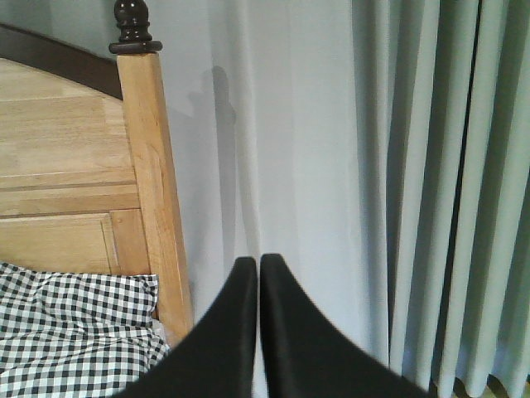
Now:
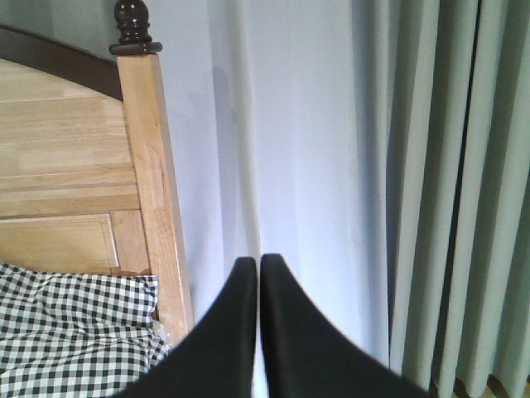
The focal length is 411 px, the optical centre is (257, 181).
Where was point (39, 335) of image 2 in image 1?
[38, 334]
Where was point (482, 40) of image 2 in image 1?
[482, 39]
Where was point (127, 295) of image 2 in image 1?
[127, 295]
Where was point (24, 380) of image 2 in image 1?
[23, 379]
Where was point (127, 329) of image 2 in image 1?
[127, 329]
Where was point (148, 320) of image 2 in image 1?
[148, 320]
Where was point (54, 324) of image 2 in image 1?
[53, 324]
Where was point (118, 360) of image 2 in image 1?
[117, 359]
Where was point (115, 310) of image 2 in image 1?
[115, 310]
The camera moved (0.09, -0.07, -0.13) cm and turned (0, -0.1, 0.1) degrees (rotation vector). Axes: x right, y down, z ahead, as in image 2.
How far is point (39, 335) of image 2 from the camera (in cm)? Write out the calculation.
In image 1: (38, 334)
Lens distortion: small
Without the rotation = (38, 334) rotated by (0, 0.1, -0.1) degrees = (39, 334)
Disparity in y = 334 - 335 = -1 px, too small to triangulate
Estimated depth ≈ 74.1 cm
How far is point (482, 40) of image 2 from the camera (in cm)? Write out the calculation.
In image 1: (482, 39)
Lens distortion: small
Without the rotation = (482, 39) rotated by (0, 0.1, -0.1) degrees = (483, 38)
Disparity in y = 38 - 40 = -2 px, too small to triangulate
Estimated depth ≈ 87.3 cm
